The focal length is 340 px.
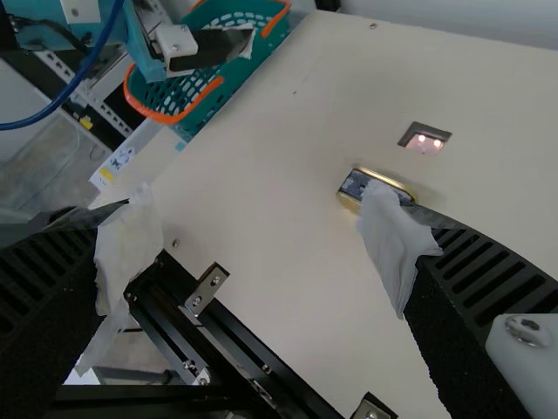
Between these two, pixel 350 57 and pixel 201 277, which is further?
pixel 350 57

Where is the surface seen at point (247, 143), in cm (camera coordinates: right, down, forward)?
(-6.0, -12.1, 63.5)

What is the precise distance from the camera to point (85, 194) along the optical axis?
1.89 meters

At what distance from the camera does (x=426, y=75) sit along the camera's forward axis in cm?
56.9

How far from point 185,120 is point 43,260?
2.031 feet

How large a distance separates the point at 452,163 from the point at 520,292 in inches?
18.31

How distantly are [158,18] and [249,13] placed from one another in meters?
0.52

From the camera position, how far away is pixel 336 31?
69.6 cm

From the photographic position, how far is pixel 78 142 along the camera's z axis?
2131 mm

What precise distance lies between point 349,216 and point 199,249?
0.25 metres

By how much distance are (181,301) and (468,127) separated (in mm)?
507

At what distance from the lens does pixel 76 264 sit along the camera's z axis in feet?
0.26

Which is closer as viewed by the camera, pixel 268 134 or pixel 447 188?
pixel 447 188

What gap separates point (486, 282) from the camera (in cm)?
7.3

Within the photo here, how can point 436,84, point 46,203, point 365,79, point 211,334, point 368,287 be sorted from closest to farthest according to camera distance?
point 368,287
point 211,334
point 436,84
point 365,79
point 46,203

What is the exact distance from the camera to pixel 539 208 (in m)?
0.42

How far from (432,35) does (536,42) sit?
0.527ft

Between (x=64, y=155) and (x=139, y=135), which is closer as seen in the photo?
(x=139, y=135)

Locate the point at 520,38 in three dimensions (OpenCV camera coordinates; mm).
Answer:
(402, -283, 564)

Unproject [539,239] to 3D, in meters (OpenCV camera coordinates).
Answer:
(0.310, 0.037, 0.404)

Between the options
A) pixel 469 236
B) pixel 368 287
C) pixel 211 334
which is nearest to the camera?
pixel 469 236

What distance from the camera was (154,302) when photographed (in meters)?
0.55

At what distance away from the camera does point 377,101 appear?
57.9 cm
